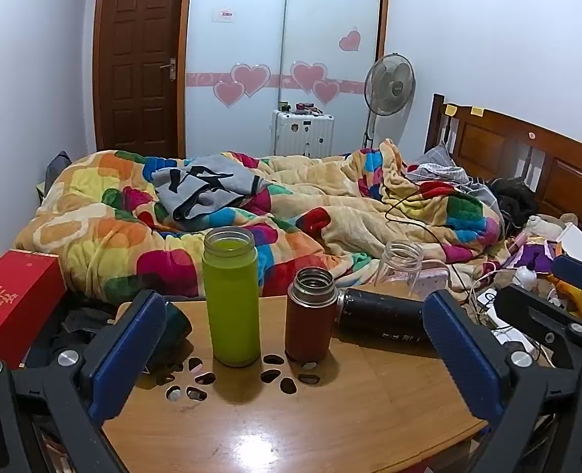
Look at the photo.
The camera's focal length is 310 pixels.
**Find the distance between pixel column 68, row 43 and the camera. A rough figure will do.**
roughly 163 centimeters

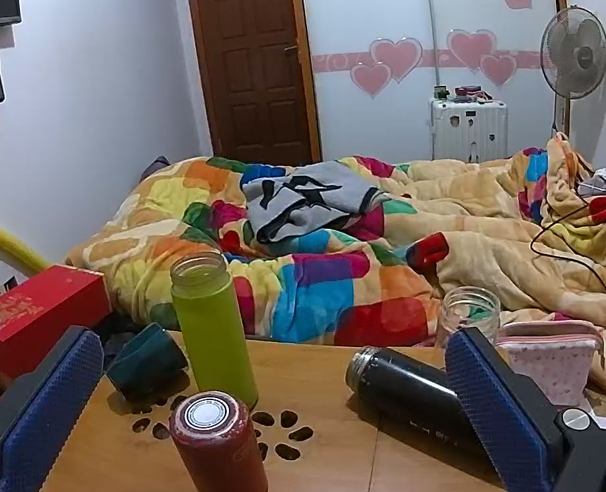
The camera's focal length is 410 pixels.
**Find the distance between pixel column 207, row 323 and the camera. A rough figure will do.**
roughly 37 centimeters

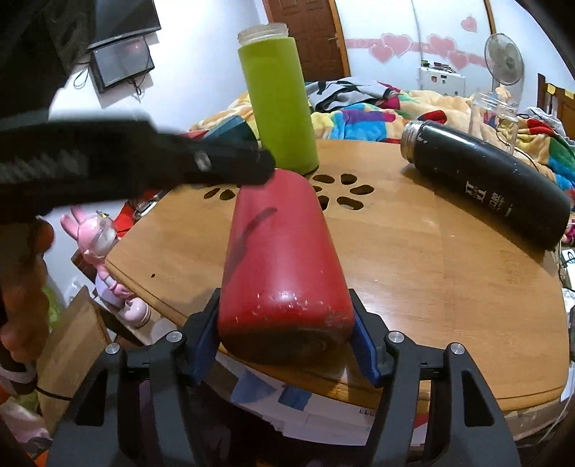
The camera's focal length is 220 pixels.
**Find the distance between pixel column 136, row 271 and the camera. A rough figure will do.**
roughly 20 centimeters

